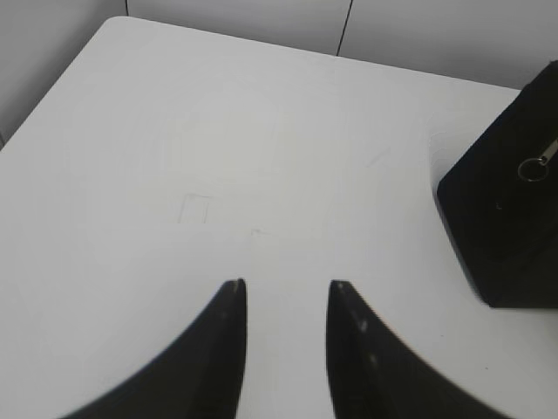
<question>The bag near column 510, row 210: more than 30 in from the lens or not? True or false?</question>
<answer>false</answer>
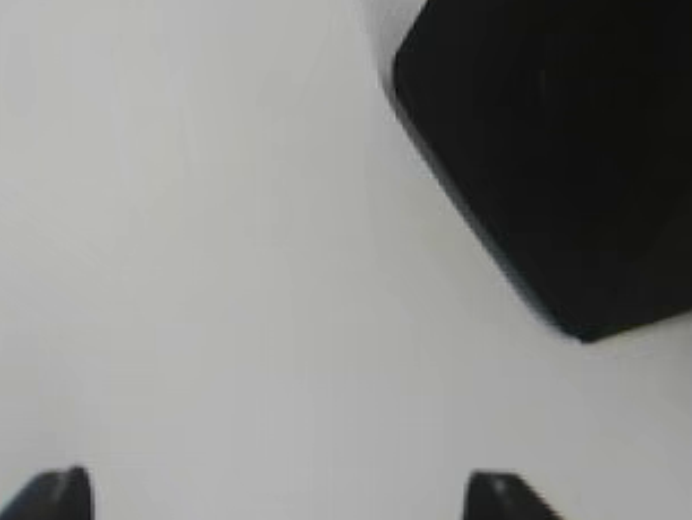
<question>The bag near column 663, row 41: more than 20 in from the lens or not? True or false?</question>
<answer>false</answer>
